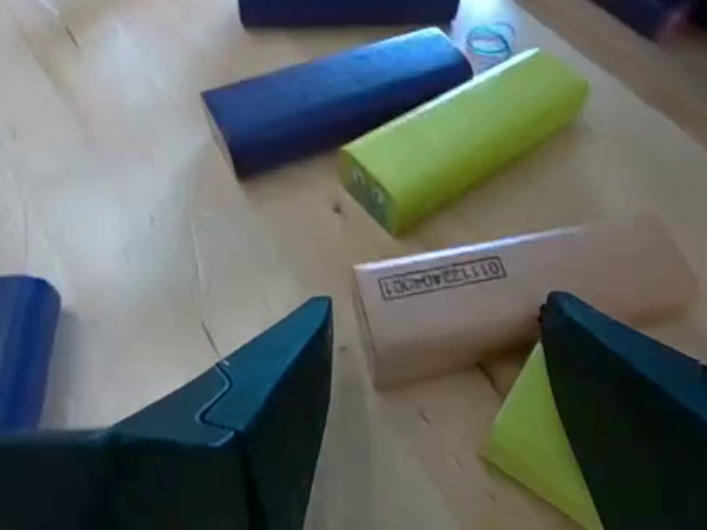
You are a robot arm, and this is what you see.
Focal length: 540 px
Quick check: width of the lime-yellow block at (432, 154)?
about 24 millimetres
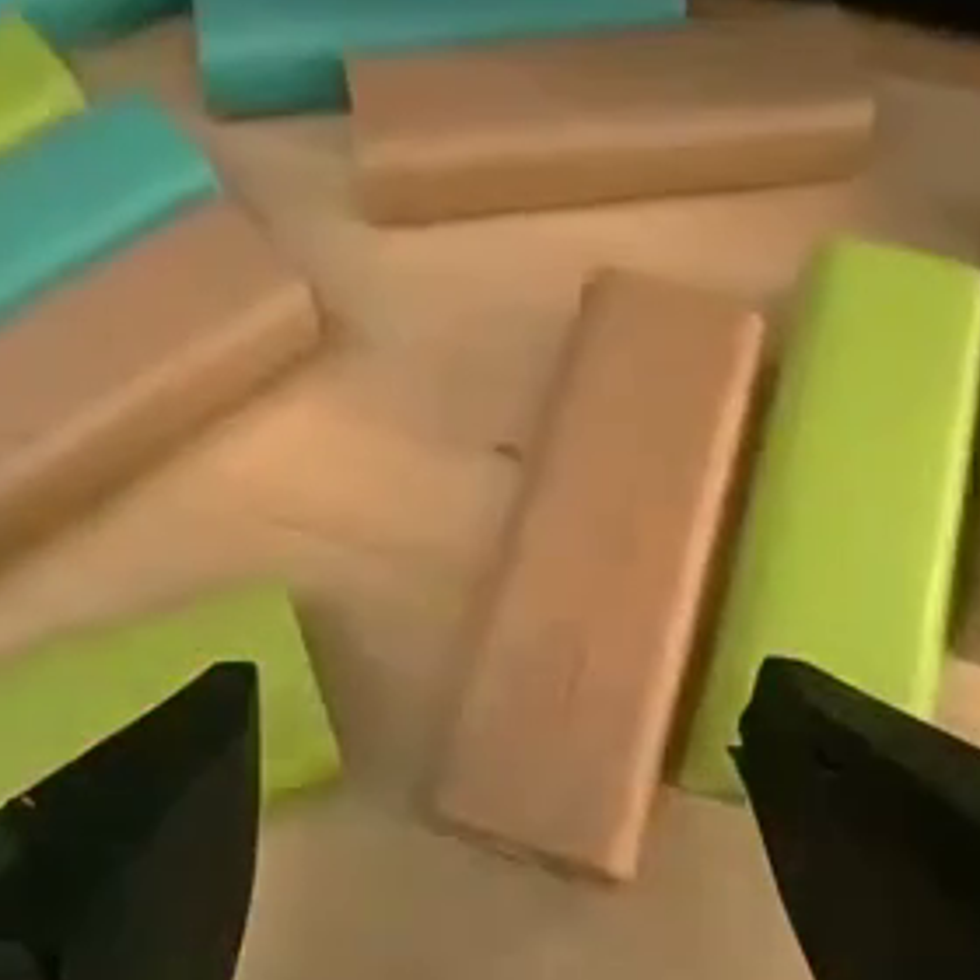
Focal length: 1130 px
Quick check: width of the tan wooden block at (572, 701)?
about 23 millimetres
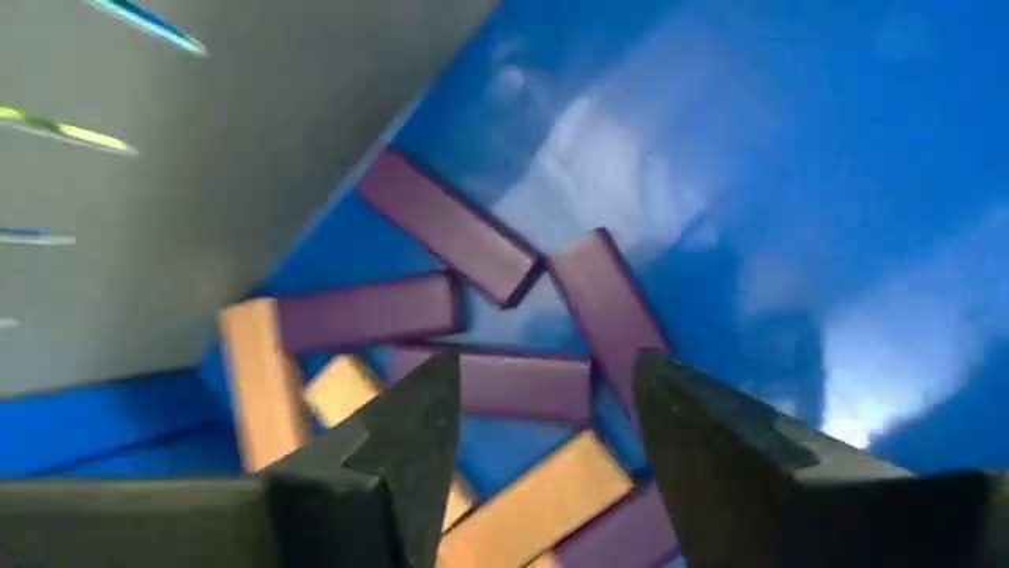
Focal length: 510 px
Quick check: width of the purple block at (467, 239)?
about 22 millimetres
